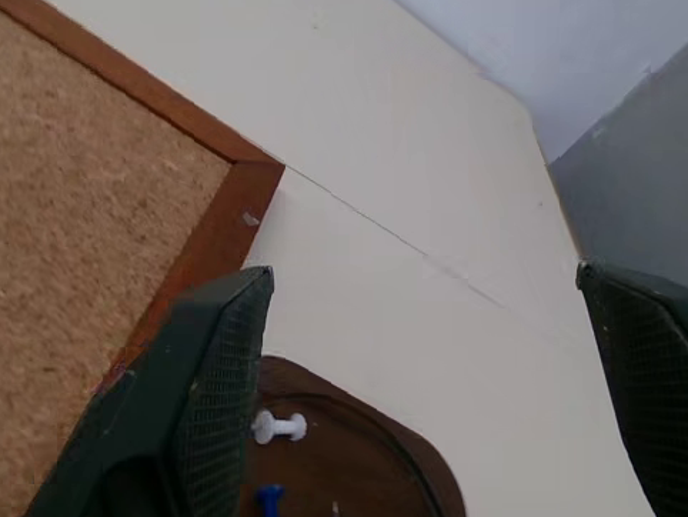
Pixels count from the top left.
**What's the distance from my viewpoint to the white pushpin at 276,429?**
15.7 cm

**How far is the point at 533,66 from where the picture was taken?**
61.2 cm

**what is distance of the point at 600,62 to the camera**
60.7 cm

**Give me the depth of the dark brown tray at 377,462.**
17.6 cm

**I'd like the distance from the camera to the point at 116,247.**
15.9 cm

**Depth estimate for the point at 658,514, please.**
7.6 cm

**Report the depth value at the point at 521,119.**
59.9 cm

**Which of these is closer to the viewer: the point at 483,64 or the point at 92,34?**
the point at 92,34

